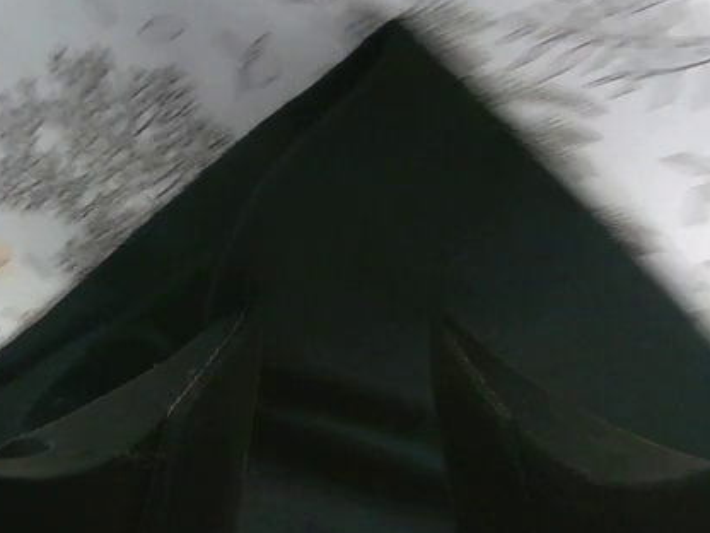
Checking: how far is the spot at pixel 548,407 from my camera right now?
93 mm
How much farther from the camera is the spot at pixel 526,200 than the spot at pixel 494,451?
56 mm
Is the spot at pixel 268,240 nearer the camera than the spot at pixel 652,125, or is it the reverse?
the spot at pixel 652,125
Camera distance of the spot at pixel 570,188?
139 mm
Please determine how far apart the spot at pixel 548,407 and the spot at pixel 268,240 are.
79 mm
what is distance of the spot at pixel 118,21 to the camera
124 mm
